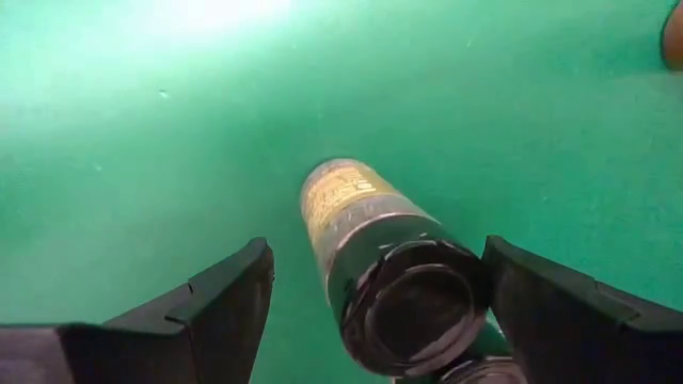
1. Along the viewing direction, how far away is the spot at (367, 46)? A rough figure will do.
17 cm
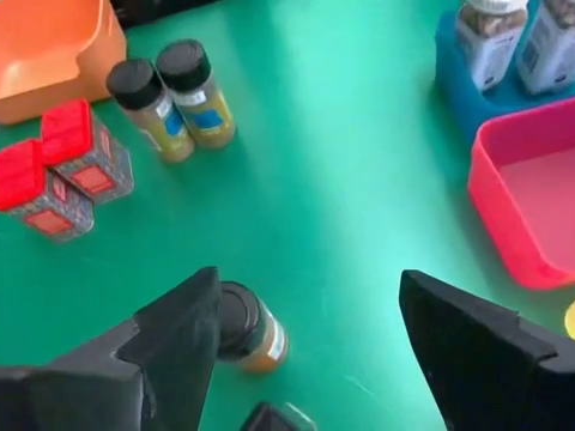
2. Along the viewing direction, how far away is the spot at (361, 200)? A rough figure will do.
36 cm
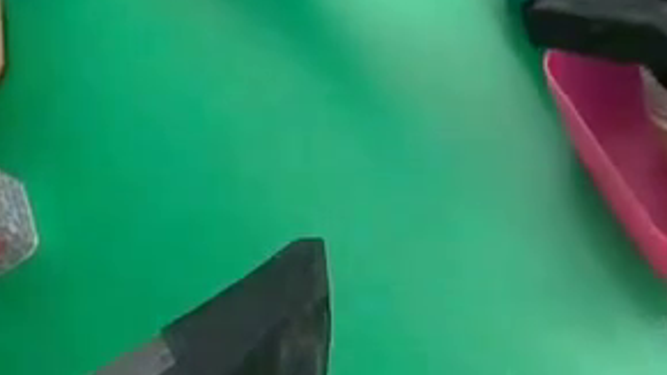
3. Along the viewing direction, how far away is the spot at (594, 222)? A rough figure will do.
38 cm
